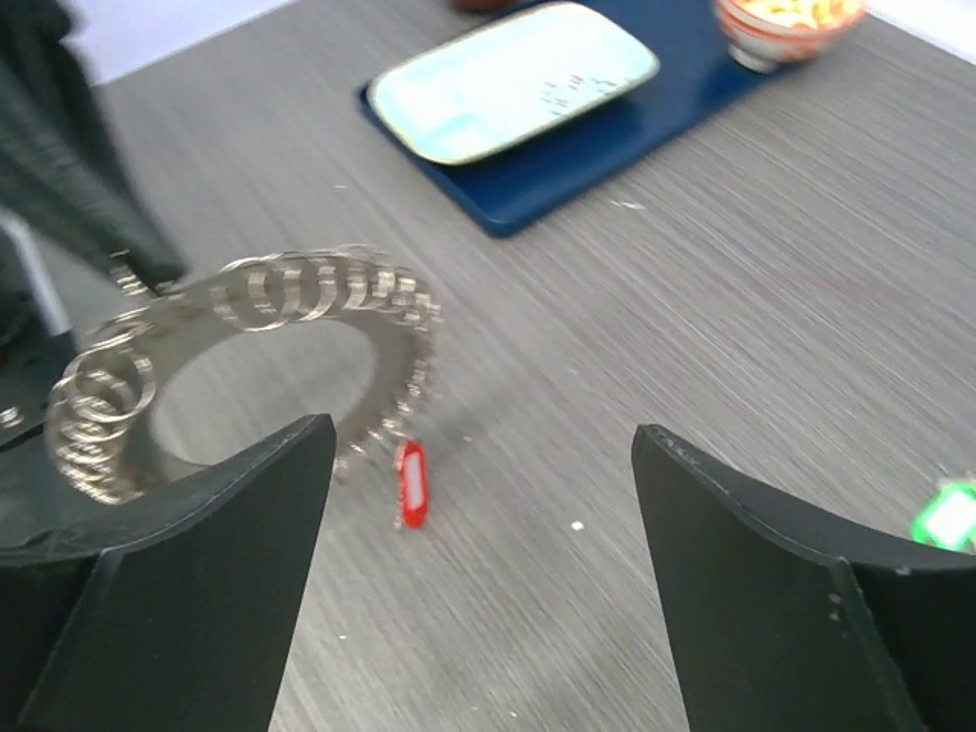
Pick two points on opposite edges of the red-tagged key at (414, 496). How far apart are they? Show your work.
True span ≈ 4.9 cm
Endpoints: (408, 441), (418, 529)
Span in pixels = √((418 - 408)² + (529 - 441)²) = 89 px
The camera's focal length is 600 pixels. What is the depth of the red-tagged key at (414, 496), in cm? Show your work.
Depth = focal length × true span / span in pixels = 600 × 4.9 / 89 = 33.0 cm
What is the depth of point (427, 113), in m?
0.473
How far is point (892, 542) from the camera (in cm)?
7.6
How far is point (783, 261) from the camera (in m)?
0.400
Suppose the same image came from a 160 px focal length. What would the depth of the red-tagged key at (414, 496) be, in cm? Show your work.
Depth = focal length × true span / span in pixels = 160 × 4.9 / 89 = 8.8 cm
